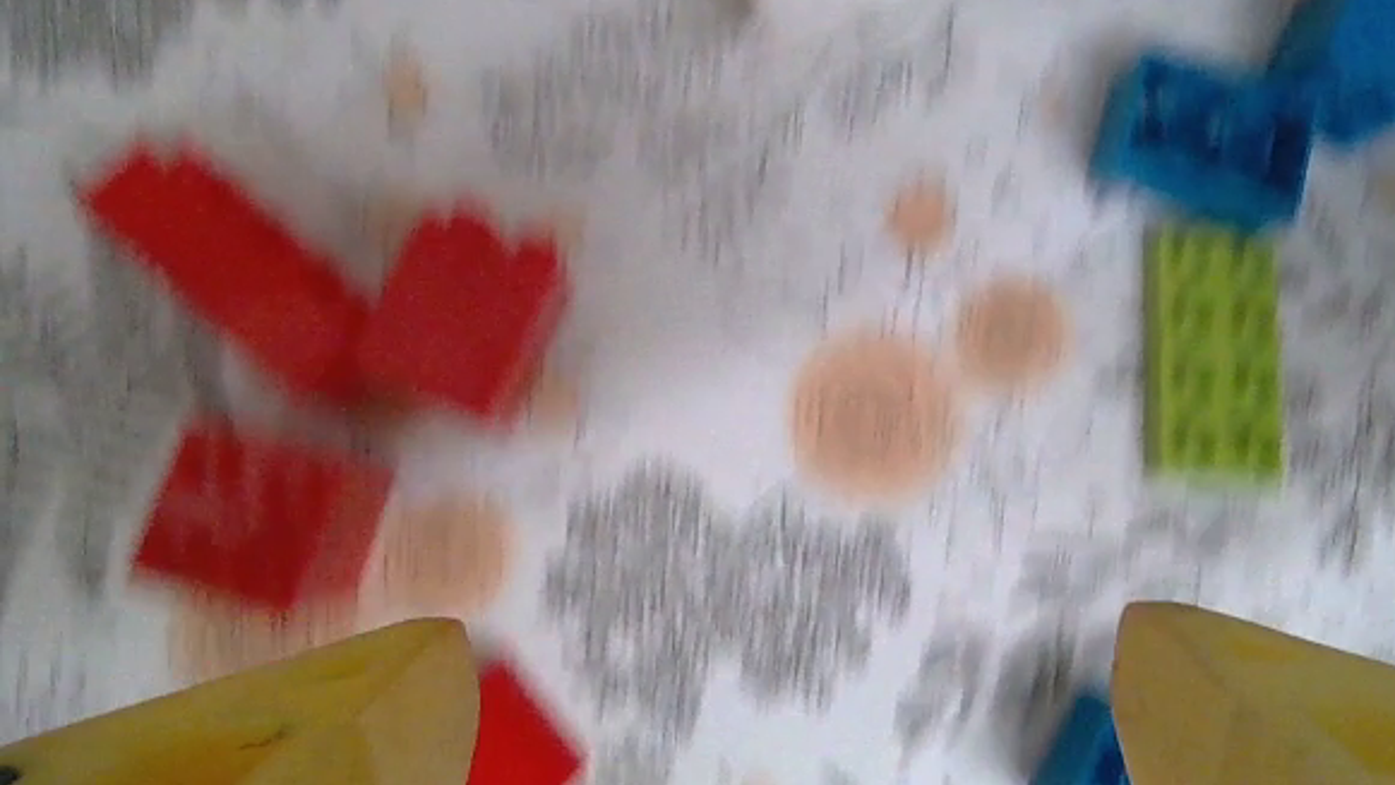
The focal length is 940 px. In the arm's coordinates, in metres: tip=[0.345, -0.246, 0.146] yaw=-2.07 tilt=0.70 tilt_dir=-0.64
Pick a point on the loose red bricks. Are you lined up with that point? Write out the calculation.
Loose red bricks: at (310, 315)
Spot straight below the gripper: (726, 596)
Gap right in the picture ≈ -0.088 m
Gap up in the picture ≈ 0.058 m
Picture right, in the arm's axes = (cos(yaw), sin(yaw)) = (cos(-2.07), sin(-2.07)) = (-0.479, -0.878)
Picture up, in the arm's axes = (-sin(yaw), cos(yaw)) = (0.878, -0.479)
Move = gap right · picture right + gap up · picture up = -0.088 · (-0.479, -0.878) + 0.058 · (0.878, -0.479) = (0.093, 0.049) m
Goal = tip + move = (0.345, -0.246) + (0.093, 0.049) = (0.438, -0.197) m
Length of the move = √(0.093² + 0.049²) = 0.105 m
Lined up (within 0.02 m)? 0.105 ≥ 0.02, so no
